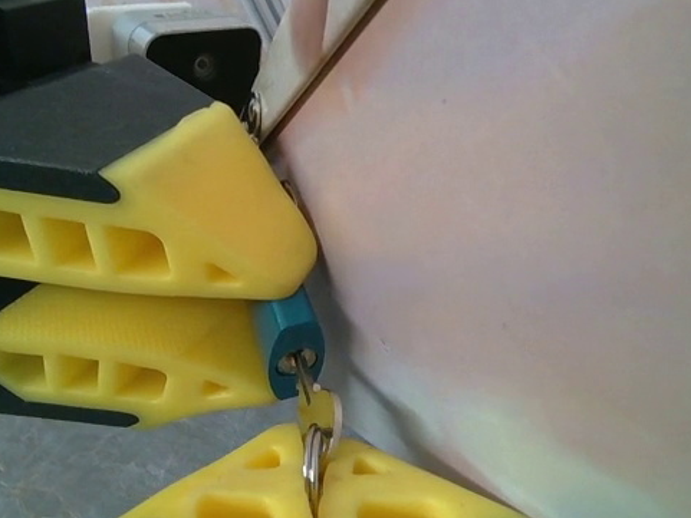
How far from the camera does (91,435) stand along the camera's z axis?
36.3 cm

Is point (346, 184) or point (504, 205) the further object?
point (346, 184)

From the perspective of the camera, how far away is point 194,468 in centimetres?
29.6

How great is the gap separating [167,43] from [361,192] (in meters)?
0.103

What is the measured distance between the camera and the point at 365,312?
0.322 feet

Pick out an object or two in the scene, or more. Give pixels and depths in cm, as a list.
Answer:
- pink box [548, 273]: 5.4 cm
- padlock [286, 342]: 10.2 cm
- pale key [316, 413]: 9.1 cm

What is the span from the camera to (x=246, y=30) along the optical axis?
0.174 metres

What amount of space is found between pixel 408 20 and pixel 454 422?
53 millimetres

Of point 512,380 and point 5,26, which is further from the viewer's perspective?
point 5,26

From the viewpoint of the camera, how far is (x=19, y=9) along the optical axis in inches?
4.56

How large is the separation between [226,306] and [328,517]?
63 millimetres

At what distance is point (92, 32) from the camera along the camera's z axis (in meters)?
0.159

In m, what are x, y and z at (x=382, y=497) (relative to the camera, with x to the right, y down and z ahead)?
(0.005, 0.030, 0.072)

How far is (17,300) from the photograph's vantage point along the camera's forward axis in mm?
115

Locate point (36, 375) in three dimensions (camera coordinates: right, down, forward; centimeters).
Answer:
(-6.6, 2.5, 11.8)

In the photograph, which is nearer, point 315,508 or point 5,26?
point 315,508

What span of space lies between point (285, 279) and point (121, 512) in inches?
9.98

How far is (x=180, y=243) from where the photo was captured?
0.094 meters
